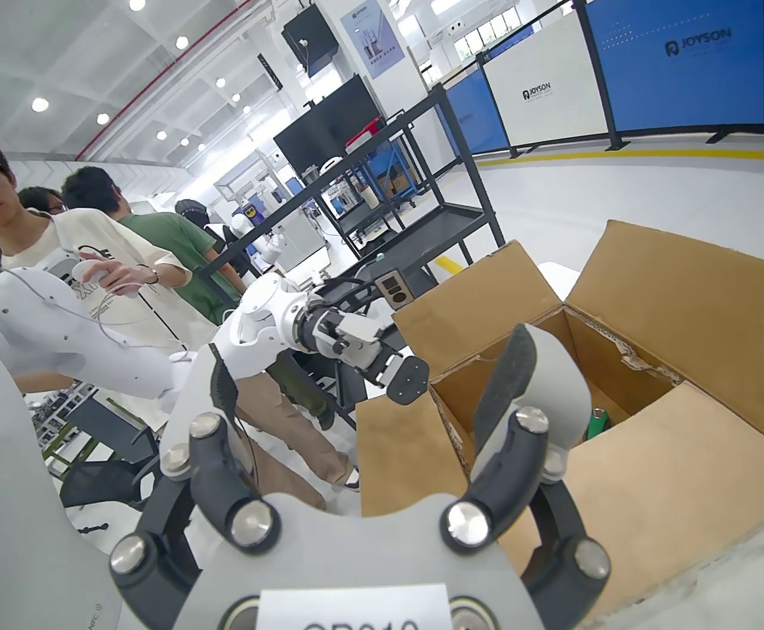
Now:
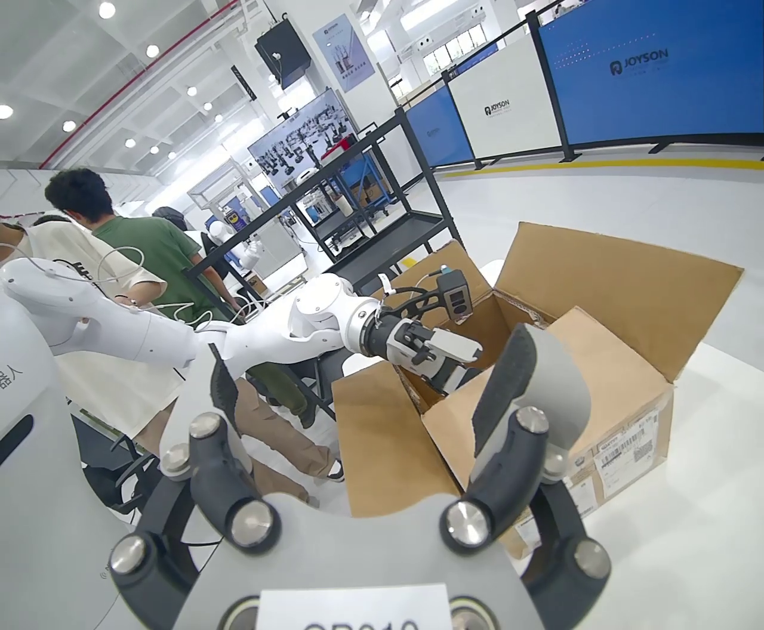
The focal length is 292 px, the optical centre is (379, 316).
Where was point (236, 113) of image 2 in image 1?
[263, 104]
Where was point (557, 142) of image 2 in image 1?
[603, 128]
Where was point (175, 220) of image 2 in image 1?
[196, 213]
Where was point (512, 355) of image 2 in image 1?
on the gripper
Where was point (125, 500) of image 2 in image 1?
[143, 496]
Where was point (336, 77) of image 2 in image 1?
[364, 63]
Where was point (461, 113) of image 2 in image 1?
[497, 97]
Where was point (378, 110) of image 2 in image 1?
[407, 96]
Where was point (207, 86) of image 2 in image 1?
[235, 77]
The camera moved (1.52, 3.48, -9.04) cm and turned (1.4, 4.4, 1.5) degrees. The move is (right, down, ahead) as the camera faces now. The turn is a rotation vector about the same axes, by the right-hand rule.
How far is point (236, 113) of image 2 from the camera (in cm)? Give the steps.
Same point in image 1: (263, 104)
Lens distortion: too large to triangulate
Depth: about 441.0 cm
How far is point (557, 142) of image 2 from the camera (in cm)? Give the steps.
Same point in image 1: (603, 128)
Lens distortion: too large to triangulate
Depth: about 226.4 cm
